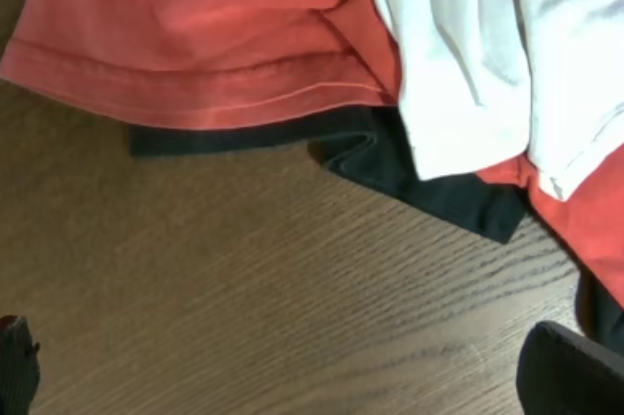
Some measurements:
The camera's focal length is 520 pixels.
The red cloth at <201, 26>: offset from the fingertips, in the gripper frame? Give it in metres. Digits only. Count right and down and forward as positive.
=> (-0.029, -0.034, 0.126)
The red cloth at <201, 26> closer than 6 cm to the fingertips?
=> no
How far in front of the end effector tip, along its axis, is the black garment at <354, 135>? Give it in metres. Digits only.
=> 0.109
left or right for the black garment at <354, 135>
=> right
